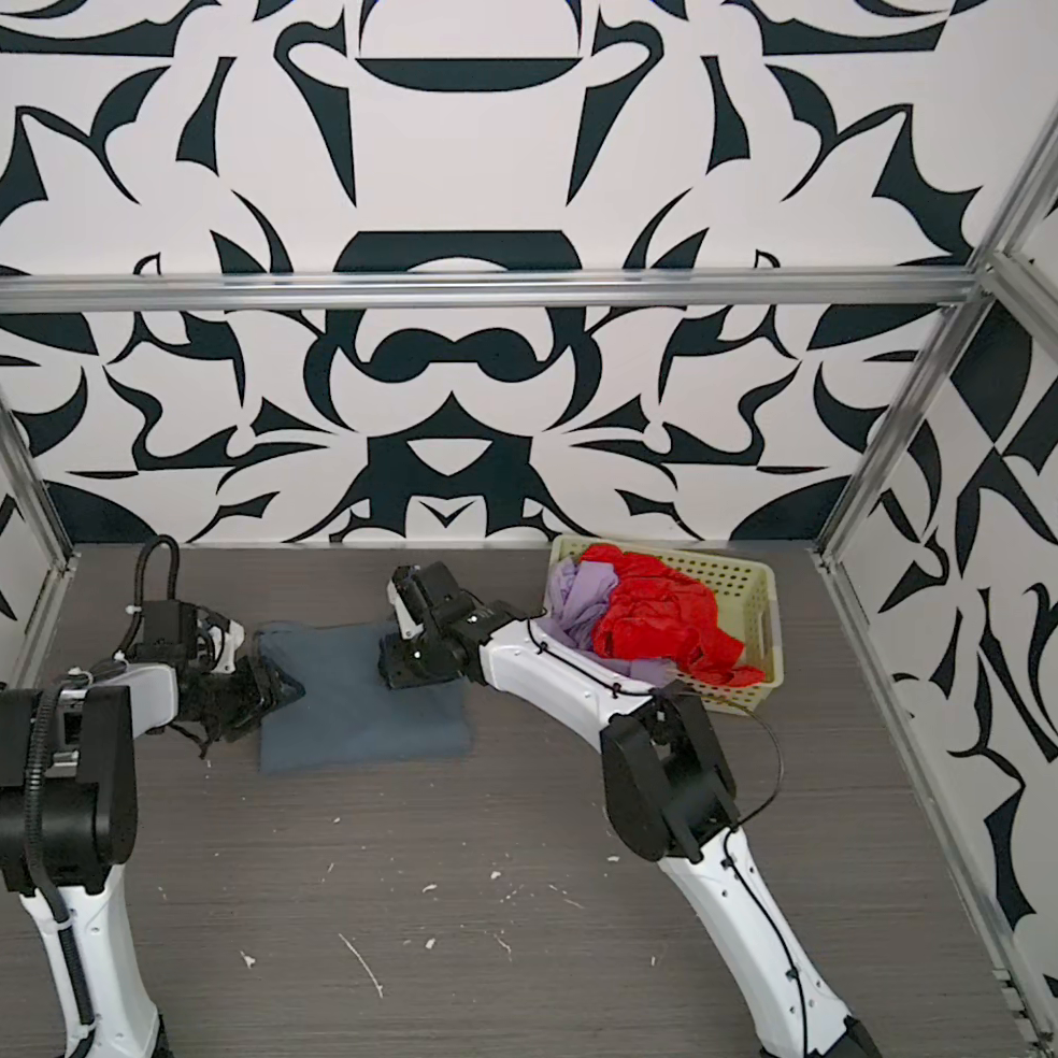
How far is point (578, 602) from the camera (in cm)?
106.9
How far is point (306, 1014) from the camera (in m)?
0.82
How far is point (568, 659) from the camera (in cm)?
74.3
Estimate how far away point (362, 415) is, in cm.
111.1
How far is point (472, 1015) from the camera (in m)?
0.82
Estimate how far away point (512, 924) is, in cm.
87.9
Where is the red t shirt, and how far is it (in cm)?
(654, 613), 100.3 cm
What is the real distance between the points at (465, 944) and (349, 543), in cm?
64.0
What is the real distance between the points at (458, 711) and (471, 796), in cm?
10.7
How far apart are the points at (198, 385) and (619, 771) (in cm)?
74.8
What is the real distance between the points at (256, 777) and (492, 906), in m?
0.32
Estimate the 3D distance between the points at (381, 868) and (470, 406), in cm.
61.0
